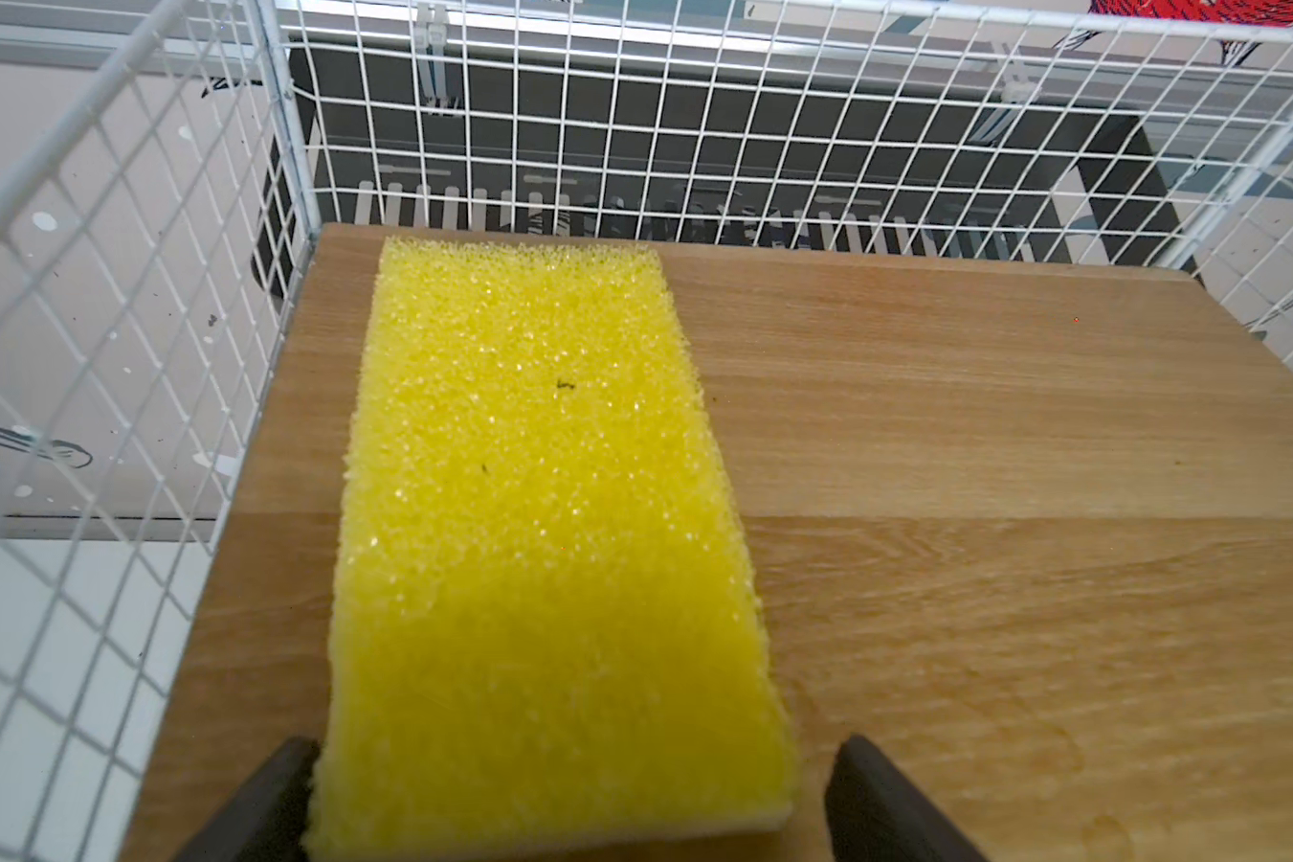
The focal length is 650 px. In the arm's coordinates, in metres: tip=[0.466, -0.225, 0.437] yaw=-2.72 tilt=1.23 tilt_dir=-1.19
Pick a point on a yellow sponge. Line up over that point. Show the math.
Yellow sponge: at (539, 531)
Spot straight below the gripper: (564, 769)
Gap right in the image ≈ -0.005 m
Gap up in the image ≈ 0.031 m
Image right, in the arm's axes = (cos(yaw), sin(yaw)) = (cos(-2.72), sin(-2.72)) = (-0.912, -0.409)
Image up, in the arm's axes = (-sin(yaw), cos(yaw)) = (0.409, -0.912)
Move = gap right * image right + gap up * image up = -0.005 * (-0.912, -0.409) + 0.031 * (0.409, -0.912) = (0.017, -0.026) m
Goal = tip + move = (0.466, -0.225) + (0.017, -0.026) = (0.483, -0.251) m
Length of the move = sqrt(0.017^2 + (-0.026)^2) = 0.031 m
Lined up before the move (within 0.02 m)? 0.031 >= 0.02, so no
